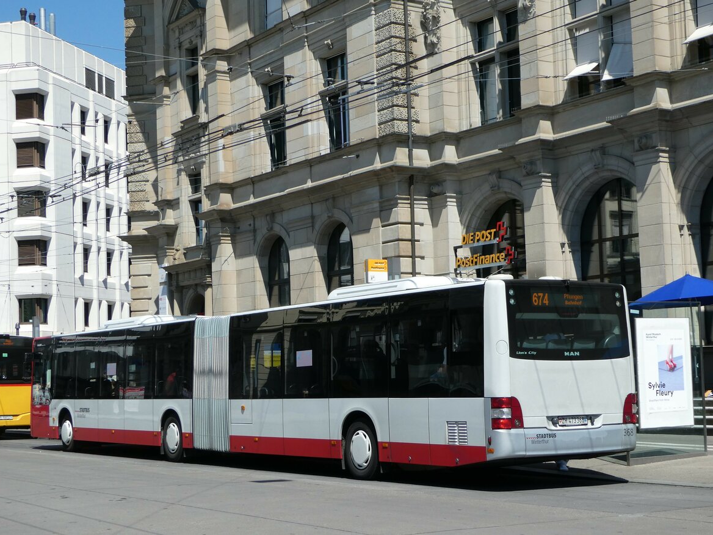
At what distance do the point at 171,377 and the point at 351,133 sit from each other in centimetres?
1196

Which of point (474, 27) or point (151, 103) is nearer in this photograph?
point (474, 27)

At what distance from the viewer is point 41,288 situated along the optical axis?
68137 millimetres

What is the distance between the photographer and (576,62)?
25934 millimetres

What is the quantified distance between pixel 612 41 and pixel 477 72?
4790 millimetres

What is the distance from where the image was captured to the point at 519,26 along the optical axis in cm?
2692

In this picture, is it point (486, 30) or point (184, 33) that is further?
point (184, 33)

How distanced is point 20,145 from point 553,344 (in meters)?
60.1

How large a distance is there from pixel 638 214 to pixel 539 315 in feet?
35.6

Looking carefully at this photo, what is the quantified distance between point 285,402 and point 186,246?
76.4 feet

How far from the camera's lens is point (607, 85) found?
25.0 metres

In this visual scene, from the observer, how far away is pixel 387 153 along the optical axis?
29562mm

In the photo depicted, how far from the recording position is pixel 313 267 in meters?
33.0

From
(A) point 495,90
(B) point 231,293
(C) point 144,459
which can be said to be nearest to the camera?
(C) point 144,459

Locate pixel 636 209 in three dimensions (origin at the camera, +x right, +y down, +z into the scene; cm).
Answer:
(651, -136, 2464)

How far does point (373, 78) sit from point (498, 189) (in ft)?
14.4

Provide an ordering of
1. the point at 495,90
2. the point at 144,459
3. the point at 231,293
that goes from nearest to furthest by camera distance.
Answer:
the point at 144,459 < the point at 495,90 < the point at 231,293

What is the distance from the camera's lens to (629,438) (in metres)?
14.6

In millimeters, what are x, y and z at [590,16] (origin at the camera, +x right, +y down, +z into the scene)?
(5621, -6031, 25419)

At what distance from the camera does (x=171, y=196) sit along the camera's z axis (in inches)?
1632

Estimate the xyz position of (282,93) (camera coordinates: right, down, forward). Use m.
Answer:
(-2.43, -5.69, 34.69)

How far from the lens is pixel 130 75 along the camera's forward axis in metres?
44.7
